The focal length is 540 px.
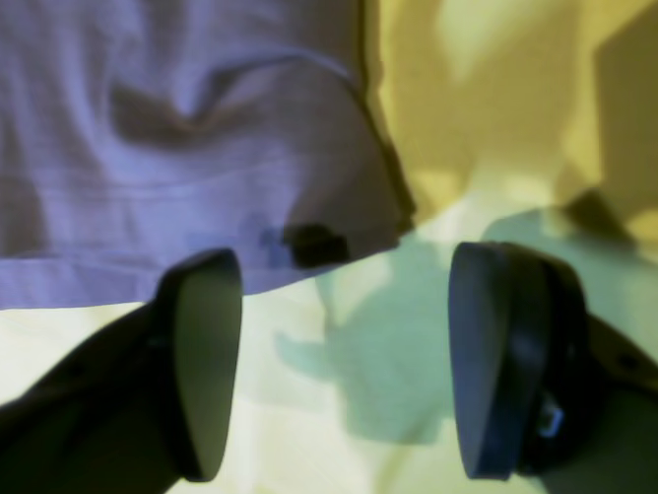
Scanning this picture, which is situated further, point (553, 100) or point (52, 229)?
point (52, 229)

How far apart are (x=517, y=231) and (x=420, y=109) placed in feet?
0.124

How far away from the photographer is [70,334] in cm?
19.6

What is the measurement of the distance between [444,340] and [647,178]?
6.3 centimetres

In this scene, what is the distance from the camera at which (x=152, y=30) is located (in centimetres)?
14.6

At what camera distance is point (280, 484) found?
18.2cm

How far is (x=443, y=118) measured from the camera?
0.130 m

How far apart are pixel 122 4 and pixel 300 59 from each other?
0.167ft

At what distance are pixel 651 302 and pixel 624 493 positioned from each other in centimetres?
6.6

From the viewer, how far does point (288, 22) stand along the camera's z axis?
132 mm

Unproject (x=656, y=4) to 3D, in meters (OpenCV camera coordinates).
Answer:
(0.066, -0.048, 0.108)

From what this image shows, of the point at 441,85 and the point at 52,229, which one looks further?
the point at 52,229

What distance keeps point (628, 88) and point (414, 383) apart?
3.59 inches

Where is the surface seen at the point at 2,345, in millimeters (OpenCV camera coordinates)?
(-127, 39, 212)

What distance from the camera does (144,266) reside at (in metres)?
0.170

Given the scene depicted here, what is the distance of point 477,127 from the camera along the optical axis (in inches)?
5.02

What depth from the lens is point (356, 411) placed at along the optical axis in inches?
6.37

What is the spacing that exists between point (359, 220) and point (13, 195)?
116 mm

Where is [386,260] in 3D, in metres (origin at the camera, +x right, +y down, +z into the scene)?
(0.016, 0.004, 0.145)

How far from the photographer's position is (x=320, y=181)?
5.48 inches
